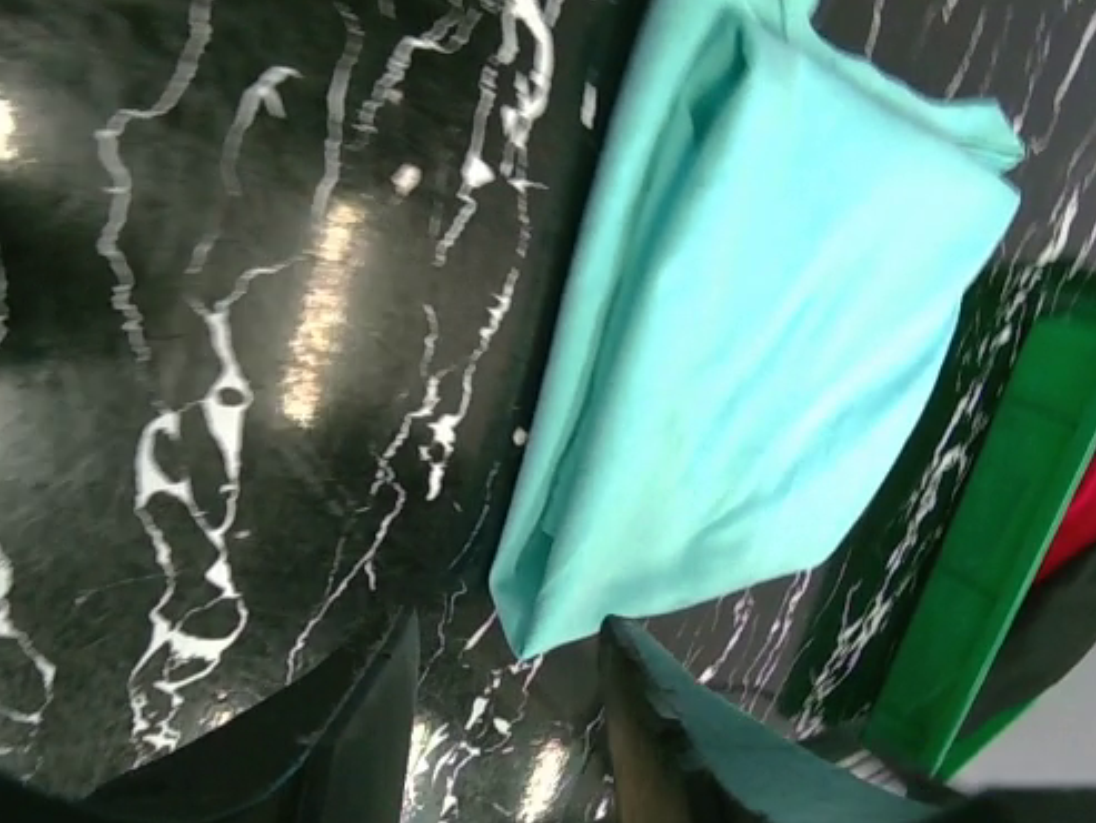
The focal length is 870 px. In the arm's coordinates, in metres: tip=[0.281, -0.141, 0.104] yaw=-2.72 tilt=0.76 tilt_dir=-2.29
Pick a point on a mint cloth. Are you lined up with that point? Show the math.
Mint cloth: pixel (794, 216)
Spot straight below the gripper: (255, 430)
Error right in the picture ≈ 0.176 m
Error up in the picture ≈ 0.030 m
Picture right, in the arm's axes = (cos(yaw), sin(yaw)) = (cos(-2.72), sin(-2.72)) = (-0.912, -0.409)
Picture up, in the arm's axes = (-sin(yaw), cos(yaw)) = (0.409, -0.912)
Move = error right × picture right + error up × picture up = 0.176 × (-0.912, -0.409) + 0.030 × (0.409, -0.912) = (-0.148, -0.099) m
Target = tip + move = (0.281, -0.141) + (-0.148, -0.099) = (0.133, -0.240) m
Length of the move = √((-0.148)² + (-0.099)²) = 0.178 m
Lined up (within 0.02 m)? 0.178 ≥ 0.02, so no
